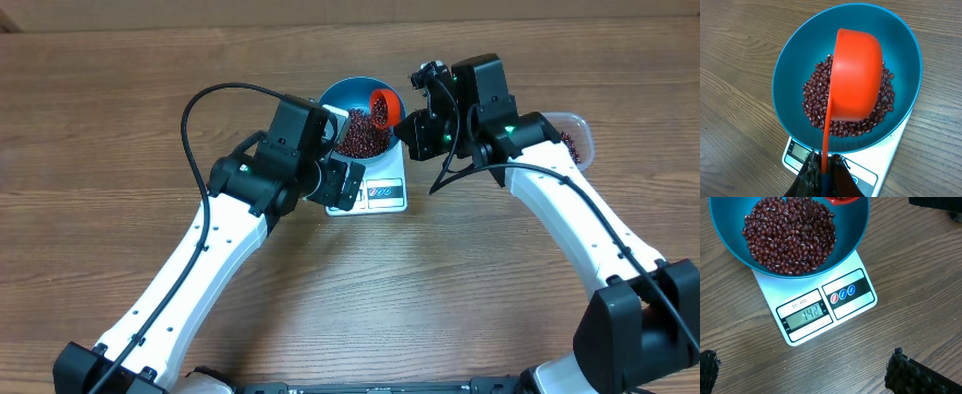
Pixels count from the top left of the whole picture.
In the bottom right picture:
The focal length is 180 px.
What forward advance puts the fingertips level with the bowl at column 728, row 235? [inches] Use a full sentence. To be level with the bowl at column 728, row 235, the gripper must still advance 5.2 inches.
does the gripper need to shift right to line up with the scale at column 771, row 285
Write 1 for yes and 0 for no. 0
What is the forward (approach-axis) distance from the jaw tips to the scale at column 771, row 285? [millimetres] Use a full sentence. The along-axis distance from the fingertips to the scale at column 771, row 285 works out to 165 millimetres.
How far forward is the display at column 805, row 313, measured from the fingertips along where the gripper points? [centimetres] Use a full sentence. In the pointing direction, the distance still to close between the jaws and the display at column 805, row 313 is 15.4 centimetres.
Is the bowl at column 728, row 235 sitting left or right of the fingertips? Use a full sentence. Relative to the end effector, the bowl at column 728, row 235 falls on the left.
